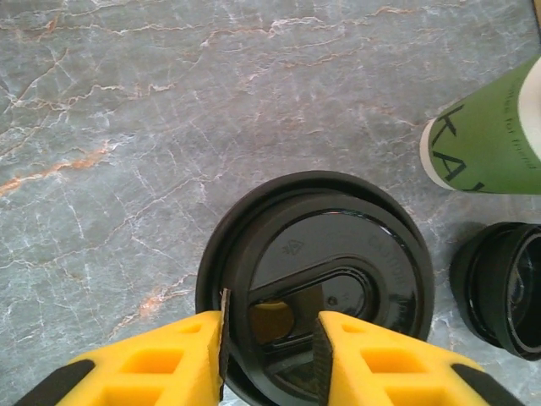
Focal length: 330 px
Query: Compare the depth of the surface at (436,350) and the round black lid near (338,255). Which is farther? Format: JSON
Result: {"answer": "round black lid near (338,255)"}
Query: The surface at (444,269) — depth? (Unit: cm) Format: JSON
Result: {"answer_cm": 24.9}
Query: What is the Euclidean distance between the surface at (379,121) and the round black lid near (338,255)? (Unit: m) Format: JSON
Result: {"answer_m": 0.169}
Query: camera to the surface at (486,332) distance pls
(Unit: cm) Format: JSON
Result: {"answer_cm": 22.6}
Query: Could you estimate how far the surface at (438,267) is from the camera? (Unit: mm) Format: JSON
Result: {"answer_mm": 248}
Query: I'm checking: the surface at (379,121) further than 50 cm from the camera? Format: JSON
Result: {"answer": false}
